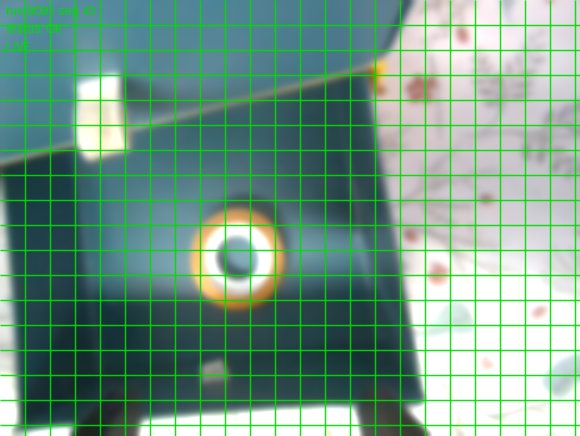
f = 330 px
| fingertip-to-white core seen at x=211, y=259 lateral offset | 2.4 cm to the left |
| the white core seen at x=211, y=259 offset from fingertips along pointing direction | 11.1 cm |
